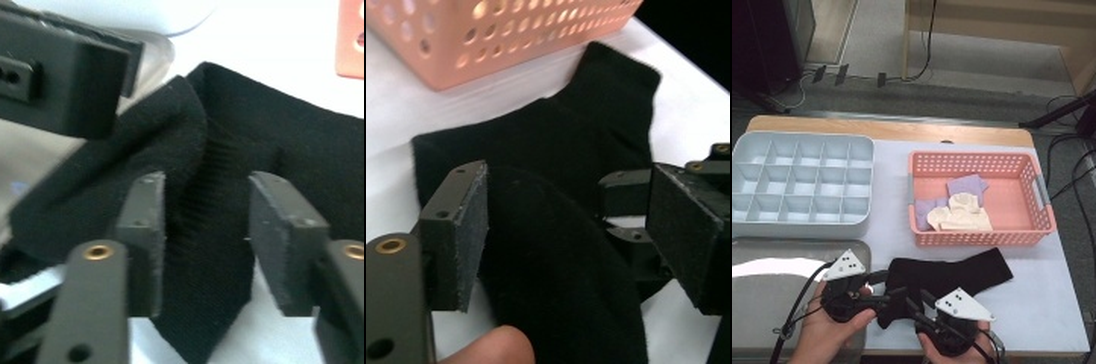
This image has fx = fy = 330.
Question: Depth difference? the spot at pixel [682, 322] vs. the spot at pixel [563, 269].
(1) 0.15 meters
(2) 0.59 meters
(3) 0.07 meters
(4) 0.29 meters
Answer: 3

Question: Depth reading at the sock near [554, 228]?
(1) 0.34 meters
(2) 0.11 meters
(3) 0.20 meters
Answer: 2

Question: How much further from the camera does the spot at pixel [498, 216] appear to be than the spot at pixel [416, 288]?
(1) 0.13 meters
(2) 0.27 meters
(3) 0.06 meters
Answer: 3

Question: Is the spot at pixel [614, 191] nearer the camera than the spot at pixel [562, 298] is?
(1) Yes
(2) No
Answer: 2

Question: Depth to the spot at pixel [409, 224], please.
(1) 0.10 meters
(2) 0.14 meters
(3) 0.28 meters
(4) 0.20 meters
Answer: 2

Question: How far do you reckon the spot at pixel [498, 216] is from the spot at pixel [563, 269]?
(1) 0.05 meters
(2) 0.03 meters
(3) 0.08 meters
(4) 0.02 meters
Answer: 2

